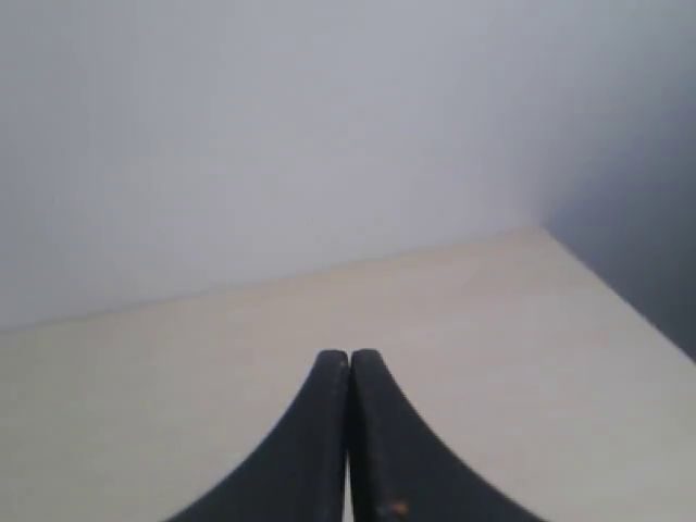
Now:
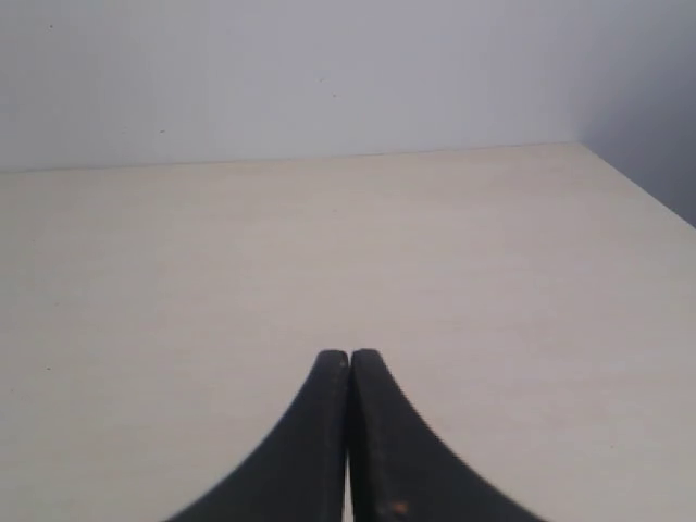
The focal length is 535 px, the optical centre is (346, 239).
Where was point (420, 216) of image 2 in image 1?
[401, 330]
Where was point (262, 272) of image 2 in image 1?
[265, 412]
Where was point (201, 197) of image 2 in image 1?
[202, 330]
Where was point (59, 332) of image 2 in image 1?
[92, 503]
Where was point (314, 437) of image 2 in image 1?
on the gripper
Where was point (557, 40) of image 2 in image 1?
[504, 150]
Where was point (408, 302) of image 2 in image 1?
hidden
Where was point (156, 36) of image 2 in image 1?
[147, 195]
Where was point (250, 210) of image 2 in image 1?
[248, 340]
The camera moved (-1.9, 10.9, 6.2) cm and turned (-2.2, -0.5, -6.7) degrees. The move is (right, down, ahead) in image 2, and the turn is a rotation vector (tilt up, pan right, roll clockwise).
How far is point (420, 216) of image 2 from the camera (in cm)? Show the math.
Same point in image 1: (401, 330)
Lens distortion: small
Without the rotation = (401, 330) rotated by (2.2, 0.5, 6.7) degrees = (396, 315)
Parallax in y = 315 - 216 = 99 px
Pixels from centre = 315 - 239 = 76 px
Depth = (focal length * move down - pixels from centre * move ahead) / parallax = (535 * 10.9 - 76 * 6.2) / 99 = (5831.5 - 471.2) / 99 = 5360.3 / 99 = 54.1 cm
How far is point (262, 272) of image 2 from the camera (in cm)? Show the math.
Same point in image 1: (265, 412)
Lens distortion: small
Without the rotation = (265, 412) rotated by (2.2, 0.5, 6.7) degrees = (252, 379)
Parallax in y = 379 - 272 = 107 px
Pixels from centre = 379 - 239 = 140 px
Depth = (focal length * move down - pixels from centre * move ahead) / parallax = (535 * 10.9 - 140 * 6.2) / 107 = (5831.5 - 868) / 107 = 4963.5 / 107 = 46.4 cm
